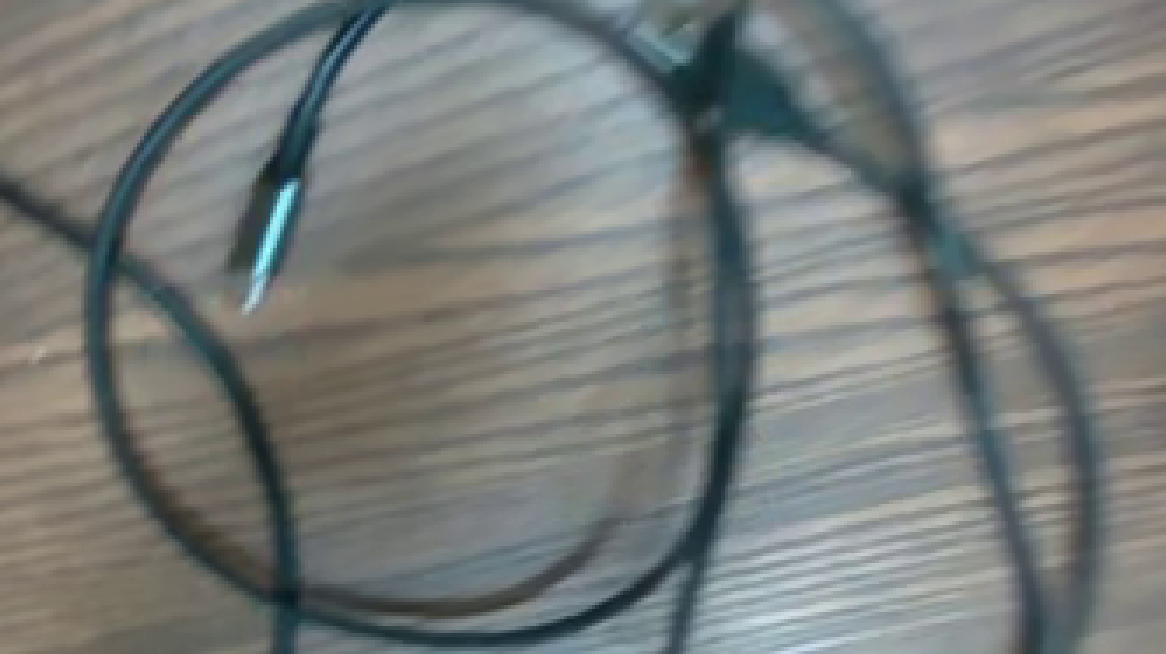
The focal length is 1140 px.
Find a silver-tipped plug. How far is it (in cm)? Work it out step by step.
Position in the image: (278, 194)
Edges: (241, 303), (283, 177)
Span in pixels = √((283 − 241)² + (303 − 177)²) = 133 px
Actual span ≈ 2.9 cm
Depth = focal length × actual span / span in pixels = 1140 × 2.9 / 133 = 24.9 cm
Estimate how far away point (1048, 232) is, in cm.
25.4
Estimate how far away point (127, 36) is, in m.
0.240
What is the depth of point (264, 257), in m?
0.251
